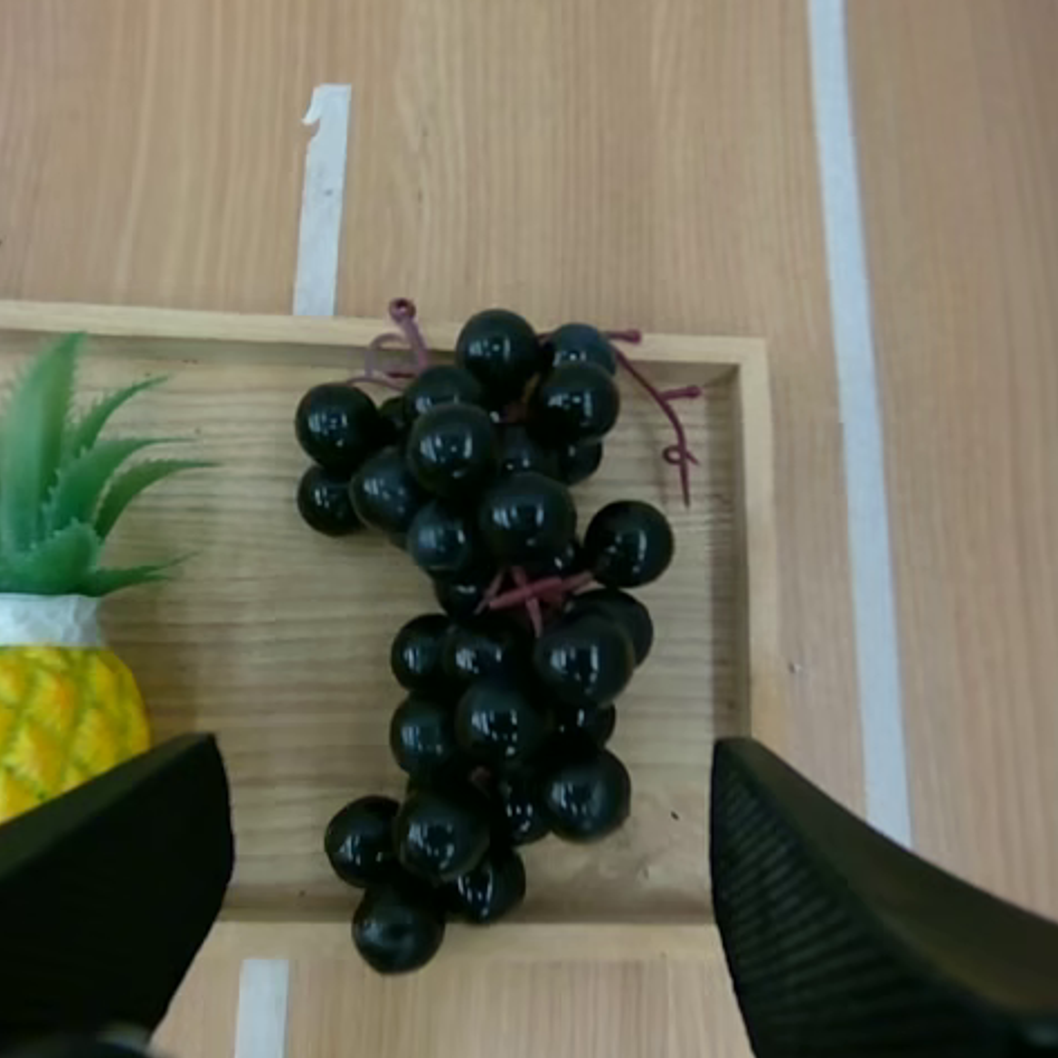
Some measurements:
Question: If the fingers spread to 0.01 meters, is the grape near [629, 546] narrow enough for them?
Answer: No.

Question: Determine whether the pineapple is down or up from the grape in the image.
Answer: Down.

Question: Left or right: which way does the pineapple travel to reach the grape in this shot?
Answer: Right.

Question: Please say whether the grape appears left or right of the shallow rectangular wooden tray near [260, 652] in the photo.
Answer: Right.

